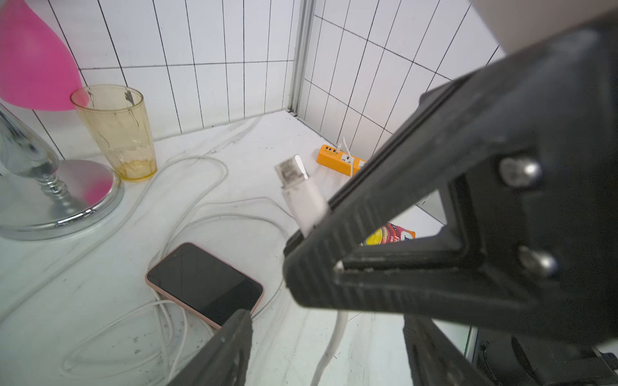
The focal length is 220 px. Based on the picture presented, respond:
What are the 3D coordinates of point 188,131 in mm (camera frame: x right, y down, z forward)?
(-327, -146, 550)

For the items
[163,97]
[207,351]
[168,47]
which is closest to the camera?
[207,351]

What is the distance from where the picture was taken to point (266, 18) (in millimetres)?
552

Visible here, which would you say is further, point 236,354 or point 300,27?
point 300,27

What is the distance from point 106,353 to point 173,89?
1.529 feet

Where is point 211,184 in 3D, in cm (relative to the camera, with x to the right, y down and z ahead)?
(-20.7, -1.6, 42.4)

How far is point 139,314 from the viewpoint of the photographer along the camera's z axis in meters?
0.27

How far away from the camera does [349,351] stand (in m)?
0.30

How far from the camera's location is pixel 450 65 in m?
0.46

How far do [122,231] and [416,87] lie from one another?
2.062ft

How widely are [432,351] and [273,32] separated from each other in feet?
2.32

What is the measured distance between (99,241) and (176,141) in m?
0.24

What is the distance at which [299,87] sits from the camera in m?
0.72

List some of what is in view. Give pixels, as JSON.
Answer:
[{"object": "white plug", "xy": [302, 197]}, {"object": "charging cable", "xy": [335, 334]}]

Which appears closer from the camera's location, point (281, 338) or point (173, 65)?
point (281, 338)

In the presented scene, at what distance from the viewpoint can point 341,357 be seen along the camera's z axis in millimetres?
292

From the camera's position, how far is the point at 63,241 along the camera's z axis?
0.30 m

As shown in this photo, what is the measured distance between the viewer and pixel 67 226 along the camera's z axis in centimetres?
31.0
